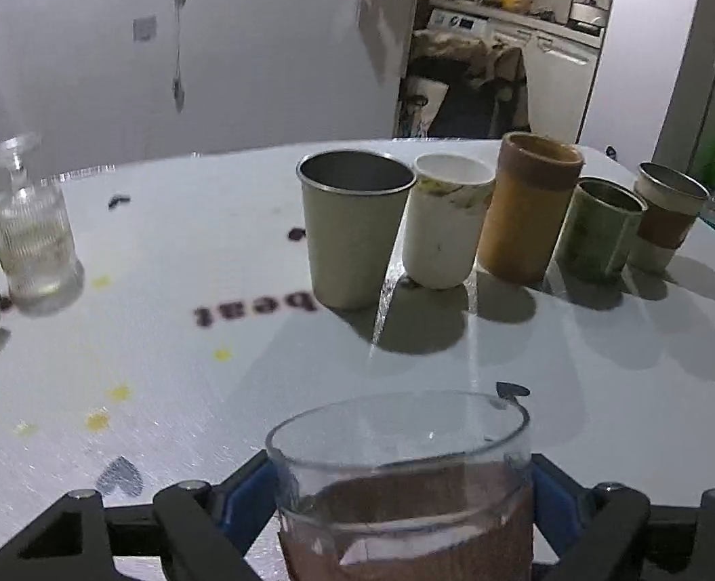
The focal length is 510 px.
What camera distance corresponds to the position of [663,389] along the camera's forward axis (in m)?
0.330

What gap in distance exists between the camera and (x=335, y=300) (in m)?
0.377

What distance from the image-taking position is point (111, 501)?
0.763ft

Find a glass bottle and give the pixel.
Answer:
[31, 236]

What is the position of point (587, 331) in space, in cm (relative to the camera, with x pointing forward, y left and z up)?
(38.4, -18.8, -3.1)

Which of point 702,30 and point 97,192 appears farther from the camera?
point 702,30

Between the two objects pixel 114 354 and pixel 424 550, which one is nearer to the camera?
pixel 424 550

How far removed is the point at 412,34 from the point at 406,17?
2.58 inches

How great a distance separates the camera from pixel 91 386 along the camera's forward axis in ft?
0.983

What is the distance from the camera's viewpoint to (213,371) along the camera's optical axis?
0.320 m

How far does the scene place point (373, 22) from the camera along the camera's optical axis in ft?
3.781

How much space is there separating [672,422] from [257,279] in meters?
0.338

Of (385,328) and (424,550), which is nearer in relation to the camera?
(424,550)

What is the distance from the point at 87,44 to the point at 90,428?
104.0 cm

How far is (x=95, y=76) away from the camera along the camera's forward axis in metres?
0.990

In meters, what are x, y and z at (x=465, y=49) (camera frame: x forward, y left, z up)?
(1.334, -0.296, 0.710)

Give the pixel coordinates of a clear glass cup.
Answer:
(400,480)

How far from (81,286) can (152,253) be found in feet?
0.239

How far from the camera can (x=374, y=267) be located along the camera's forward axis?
14.36 inches
